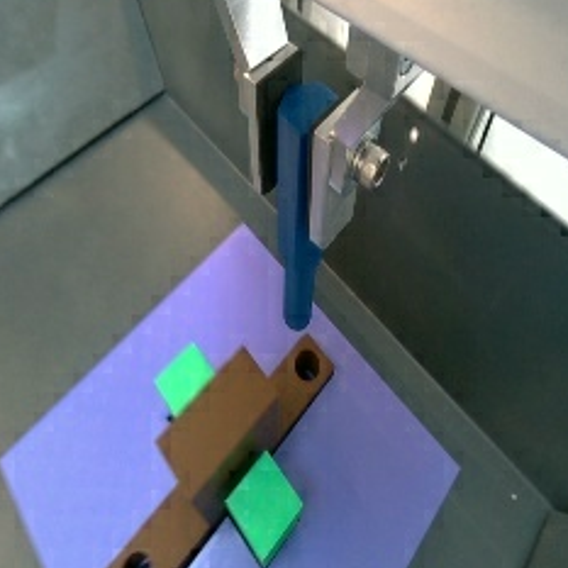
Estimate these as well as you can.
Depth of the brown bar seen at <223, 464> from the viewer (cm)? 19.3
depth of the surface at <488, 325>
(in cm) 29.9
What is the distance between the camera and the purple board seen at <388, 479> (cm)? 26.5
